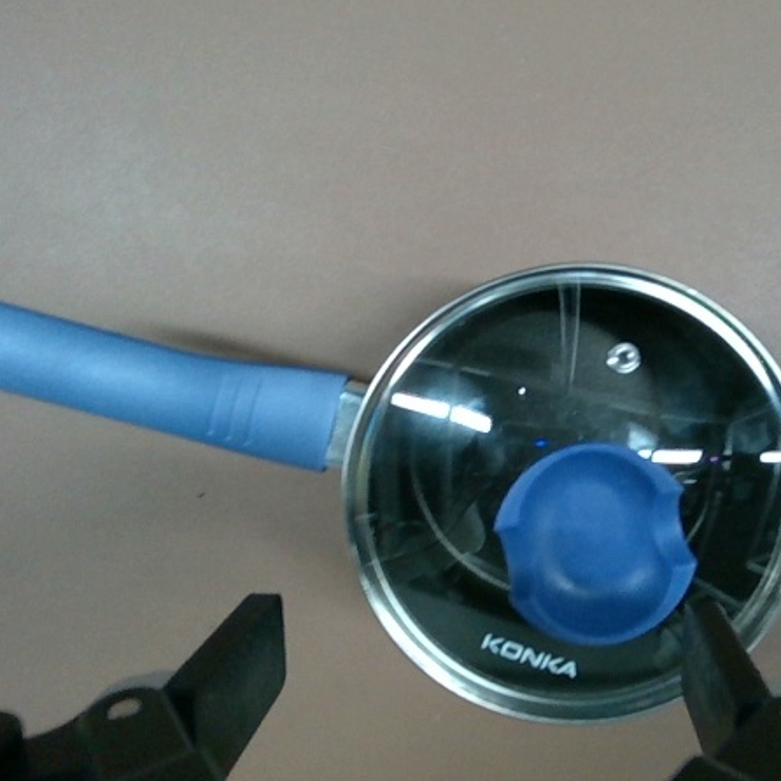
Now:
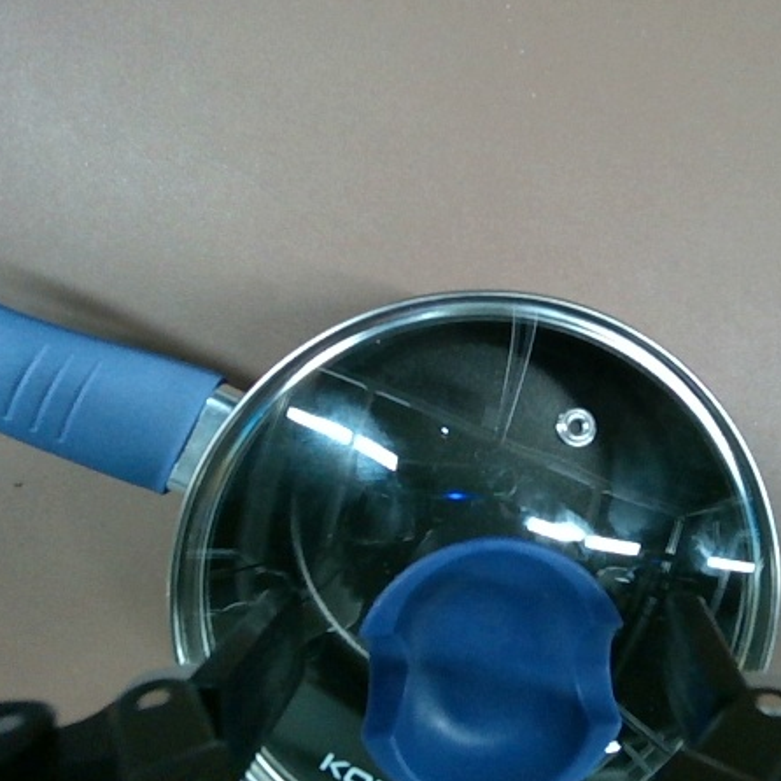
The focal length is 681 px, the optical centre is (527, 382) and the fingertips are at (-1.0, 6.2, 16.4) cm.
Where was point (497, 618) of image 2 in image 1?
[591, 500]
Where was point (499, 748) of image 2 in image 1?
[610, 595]
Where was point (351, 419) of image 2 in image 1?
[445, 395]
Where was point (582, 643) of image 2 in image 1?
[656, 508]
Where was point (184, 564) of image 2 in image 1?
[356, 527]
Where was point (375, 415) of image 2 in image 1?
[463, 388]
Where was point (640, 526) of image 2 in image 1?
[695, 436]
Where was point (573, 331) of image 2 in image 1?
[610, 286]
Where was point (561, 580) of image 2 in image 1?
[633, 467]
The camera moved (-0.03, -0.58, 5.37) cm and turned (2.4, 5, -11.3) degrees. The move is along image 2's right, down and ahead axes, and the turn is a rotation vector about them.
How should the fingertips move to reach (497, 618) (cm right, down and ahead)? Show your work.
Match in image 1: (591, 500)
Lens distortion: small
Corrected for the turn = (591, 500) rotated by (-2.4, -5, 11.3) degrees = (505, 534)
Parallax in y = 534 - 618 = -84 px
Pixels from centre = 534 - 382 = 152 px
Depth = (focal length × move down - pixels from centre × move ahead) / parallax = (681 × (-0.58) - 152 × 5.37) / (-84) = (-394.98 - 816.24) / (-84) = -1211.22 / (-84) = 14.4 cm
Right of the camera = (x - centre x) × depth / focal length = (497 - 527) × 14.4 / 681 = -0.6 cm
Down from the camera = (y - centre y) × depth / focal length = (618 - 382) × 14.4 / 681 = 5.0 cm
Offset = (right, down, depth) - fingertips = (-0.6, 5.0, 14.4) - (-1.0, 6.2, 16.4) = (0.4, -1.2, -2.0) cm
Between the fingers? maybe
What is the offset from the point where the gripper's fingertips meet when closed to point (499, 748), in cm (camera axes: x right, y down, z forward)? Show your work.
Match in image 1: (610, 595)
Lens distortion: small
Corrected for the turn = (610, 595) rotated by (-2.4, -5, 11.3) degrees = (505, 632)
Parallax in y = 632 - 748 = -116 px
Pixels from centre = 632 - 382 = 250 px
Depth = (focal length × move down - pixels from centre × move ahead) / parallax = (681 × (-0.58) - 250 × 5.37) / (-116) = (-394.98 - 1342.5) / (-116) = -1737.48 / (-116) = 15.0 cm
Right of the camera = (x - centre x) × depth / focal length = (499 - 527) × 15.0 / 681 = -0.6 cm
Down from the camera = (y - centre y) × depth / focal length = (748 - 382) × 15.0 / 681 = 8.1 cm
Offset = (right, down, depth) - fingertips = (-0.6, 8.1, 15.0) - (-1.0, 6.2, 16.4) = (0.4, 1.9, -1.4) cm
Between the fingers? maybe
